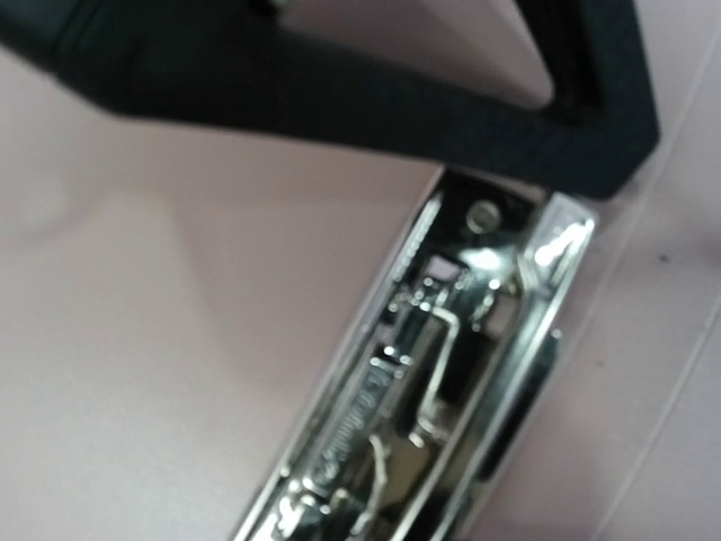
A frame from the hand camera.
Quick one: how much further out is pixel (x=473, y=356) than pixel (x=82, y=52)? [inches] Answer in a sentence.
It's 2.1 inches deeper.
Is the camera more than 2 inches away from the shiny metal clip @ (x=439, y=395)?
yes
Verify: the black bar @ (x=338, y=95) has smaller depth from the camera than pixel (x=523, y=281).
yes
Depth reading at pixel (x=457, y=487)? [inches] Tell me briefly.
3.8 inches or so.
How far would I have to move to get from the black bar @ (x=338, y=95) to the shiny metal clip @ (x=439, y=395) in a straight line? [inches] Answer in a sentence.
It comes to 2.3 inches.
